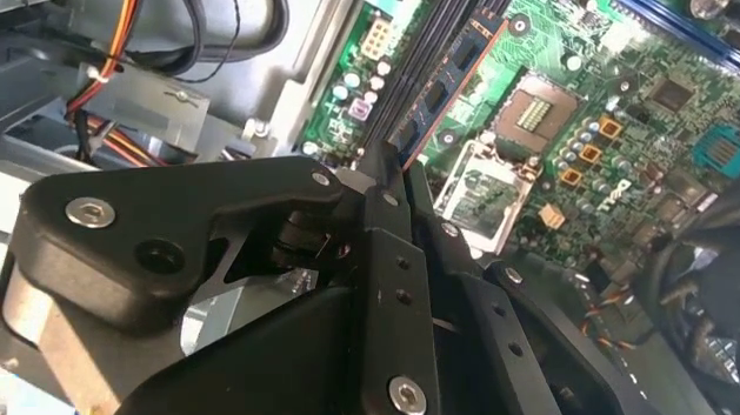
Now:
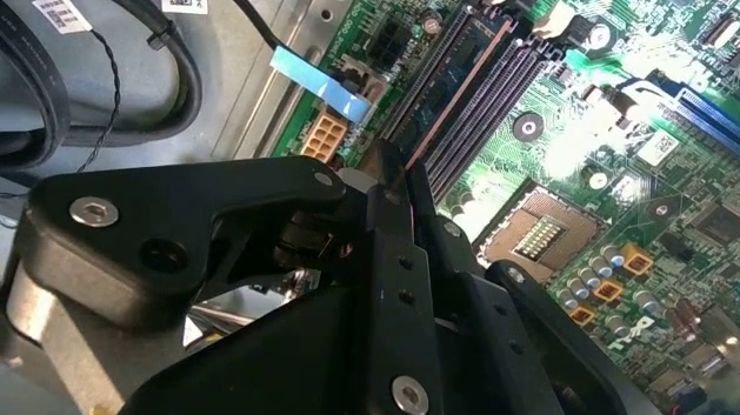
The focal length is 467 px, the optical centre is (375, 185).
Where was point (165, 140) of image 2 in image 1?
[265, 54]
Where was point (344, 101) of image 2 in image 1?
[392, 7]
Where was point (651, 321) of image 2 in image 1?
[628, 183]
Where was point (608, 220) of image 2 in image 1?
[585, 97]
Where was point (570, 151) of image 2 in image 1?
[551, 42]
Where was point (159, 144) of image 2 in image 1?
[258, 59]
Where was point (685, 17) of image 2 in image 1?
out of view
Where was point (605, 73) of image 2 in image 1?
out of view
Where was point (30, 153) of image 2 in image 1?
[181, 61]
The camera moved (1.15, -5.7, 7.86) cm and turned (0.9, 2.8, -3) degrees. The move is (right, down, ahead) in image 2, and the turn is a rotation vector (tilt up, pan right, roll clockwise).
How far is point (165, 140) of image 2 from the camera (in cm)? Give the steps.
Same point in image 1: (265, 54)
Lens distortion: small
With the camera's turn undone = (265, 54) rotated by (-0.9, -2.8, 3) degrees = (248, 54)
Parallax in y = 54 - 140 = -86 px
Pixels from centre = 54 - 185 = -131 px
Depth = (focal length * move down - pixels from centre * move ahead) / parallax = (467 * (-5.7) - (-131) * 7.86) / (-86) = (-2661.9 - (-1029.66)) / (-86) = -1632.24 / (-86) = 19.0 cm
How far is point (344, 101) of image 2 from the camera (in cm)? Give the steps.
Same point in image 1: (392, 7)
Lens distortion: small
With the camera's turn undone = (392, 7) rotated by (-0.9, -2.8, 3) degrees = (378, 16)
Parallax in y = 16 - 101 = -85 px
Pixels from centre = 16 - 185 = -169 px
Depth = (focal length * move down - pixels from centre * move ahead) / parallax = (467 * (-5.7) - (-169) * 7.86) / (-85) = (-2661.9 - (-1328.34)) / (-85) = -1333.56 / (-85) = 15.7 cm
